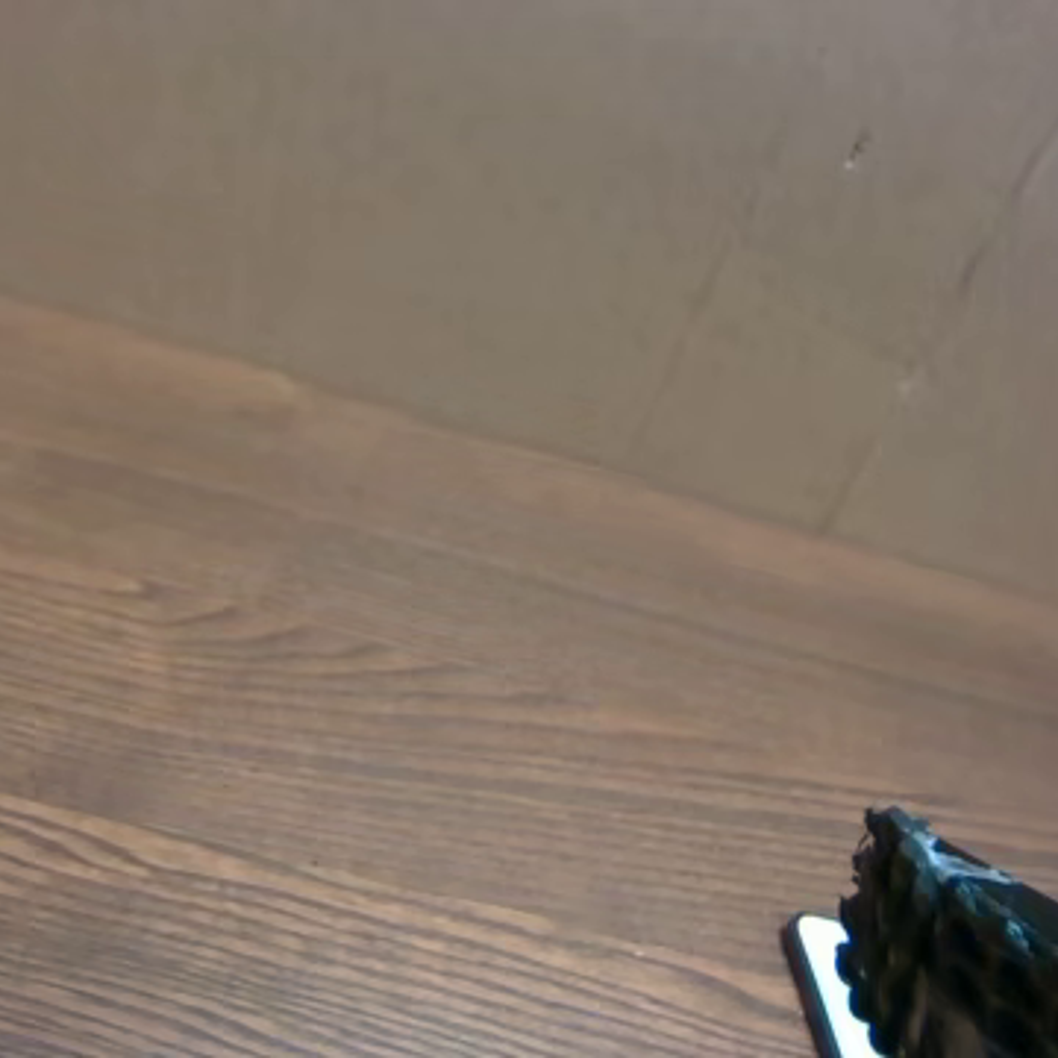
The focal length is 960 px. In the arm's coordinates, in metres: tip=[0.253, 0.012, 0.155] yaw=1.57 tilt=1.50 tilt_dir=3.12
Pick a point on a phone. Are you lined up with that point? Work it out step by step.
Phone: pixel (812, 936)
Spot straight below the gripper: below the picture
Gap right in the picture ≈ 0.193 m
Gap up in the picture ≈ 0.145 m
Picture right, in the arm's axes = (cos(yaw), sin(yaw)) = (cos(1.57), sin(1.57)) = (0.001, 1.000)
Picture up, in the arm's axes = (-sin(yaw), cos(yaw)) = (-1.000, 0.001)
Move = gap right × picture right + gap up × picture up = 0.193 × (0.001, 1.000) + 0.145 × (-1.000, 0.001) = (-0.145, 0.193) m
Goal = tip + move = (0.253, 0.012) + (-0.145, 0.193) = (0.108, 0.205) m
Length of the move = √((-0.145)² + 0.193²) = 0.241 m
Lined up (within 0.02 m)? 0.241 ≥ 0.02, so no
